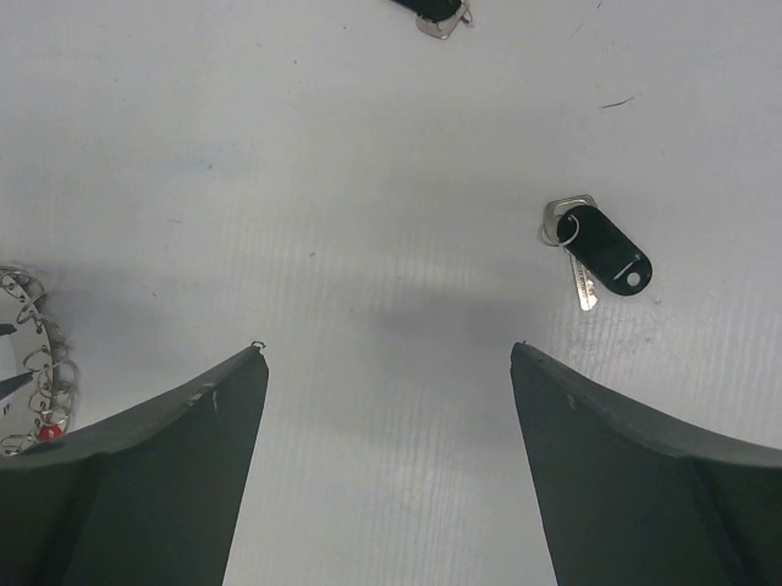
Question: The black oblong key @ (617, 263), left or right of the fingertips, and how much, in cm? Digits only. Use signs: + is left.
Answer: -10.2

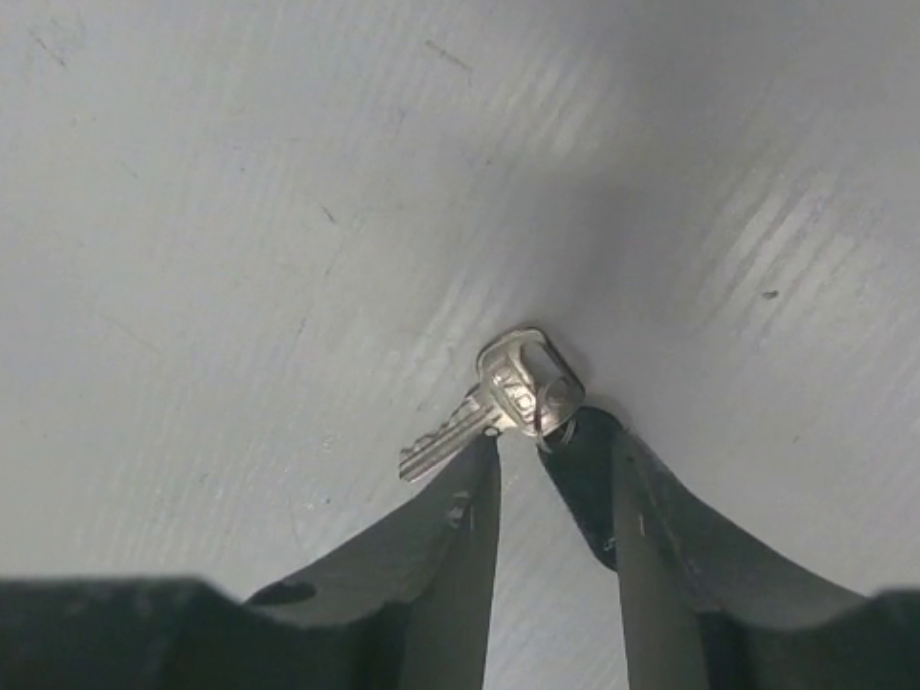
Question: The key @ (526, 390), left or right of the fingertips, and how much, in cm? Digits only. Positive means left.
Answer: +0.6

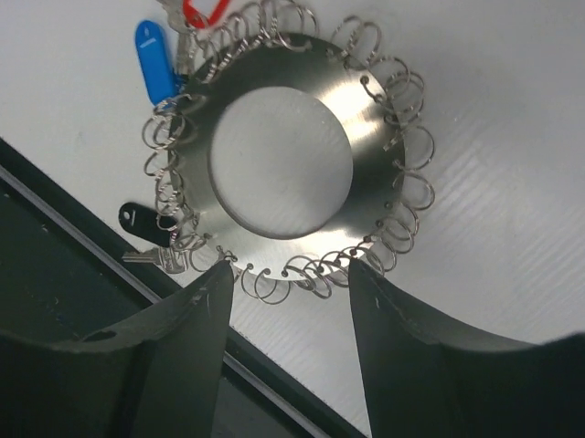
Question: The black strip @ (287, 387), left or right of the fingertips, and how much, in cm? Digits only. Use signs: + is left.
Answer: +0.3

